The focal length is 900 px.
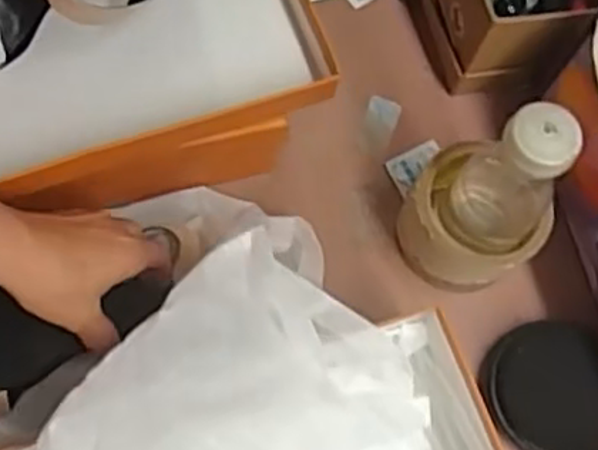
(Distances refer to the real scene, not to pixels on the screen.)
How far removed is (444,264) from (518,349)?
8.4 cm

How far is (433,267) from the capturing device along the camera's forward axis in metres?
0.635

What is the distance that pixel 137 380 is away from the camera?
1.660 ft

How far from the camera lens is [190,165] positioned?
618 millimetres

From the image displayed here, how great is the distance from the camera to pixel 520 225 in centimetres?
59.5

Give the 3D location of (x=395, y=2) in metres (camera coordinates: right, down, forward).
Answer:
(0.080, -0.186, 0.744)

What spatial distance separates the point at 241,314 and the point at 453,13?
29.6 cm

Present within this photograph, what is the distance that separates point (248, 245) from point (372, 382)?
0.127 m

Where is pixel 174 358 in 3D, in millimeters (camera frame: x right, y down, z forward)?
(-70, 74, 511)

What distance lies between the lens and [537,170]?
0.512 metres

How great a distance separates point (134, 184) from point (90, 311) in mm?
110

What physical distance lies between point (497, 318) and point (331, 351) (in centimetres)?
16.5

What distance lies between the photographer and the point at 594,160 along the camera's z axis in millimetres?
669

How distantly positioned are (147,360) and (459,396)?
0.671 feet

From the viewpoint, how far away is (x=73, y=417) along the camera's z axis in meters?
0.499

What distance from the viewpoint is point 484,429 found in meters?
0.573

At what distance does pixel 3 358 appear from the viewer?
0.603 meters

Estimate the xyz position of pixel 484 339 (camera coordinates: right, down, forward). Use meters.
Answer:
(0.133, 0.081, 0.670)
